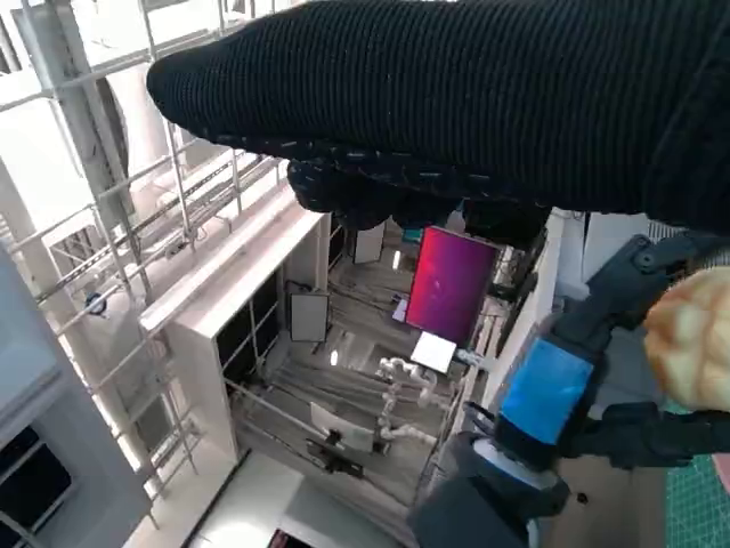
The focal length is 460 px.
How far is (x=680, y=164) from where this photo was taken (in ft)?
0.20

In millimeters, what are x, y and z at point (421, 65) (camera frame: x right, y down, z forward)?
(8, -30, 66)

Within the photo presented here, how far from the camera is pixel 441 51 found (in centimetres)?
6.5

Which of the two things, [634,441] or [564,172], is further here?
[634,441]

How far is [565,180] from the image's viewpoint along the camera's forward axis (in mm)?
66

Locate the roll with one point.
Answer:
[690, 331]

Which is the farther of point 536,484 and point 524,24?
point 536,484

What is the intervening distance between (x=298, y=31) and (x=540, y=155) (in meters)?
0.04

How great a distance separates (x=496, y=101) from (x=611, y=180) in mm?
20

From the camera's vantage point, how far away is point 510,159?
2.62 inches

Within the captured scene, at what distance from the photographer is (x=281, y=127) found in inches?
2.98

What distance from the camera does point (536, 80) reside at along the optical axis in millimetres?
62

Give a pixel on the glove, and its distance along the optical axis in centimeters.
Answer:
[456, 103], 6.5 centimeters

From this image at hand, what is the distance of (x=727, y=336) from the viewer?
0.18 meters

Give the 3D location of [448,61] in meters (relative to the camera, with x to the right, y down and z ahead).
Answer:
(0.012, -0.030, 0.065)

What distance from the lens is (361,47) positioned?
0.223 ft
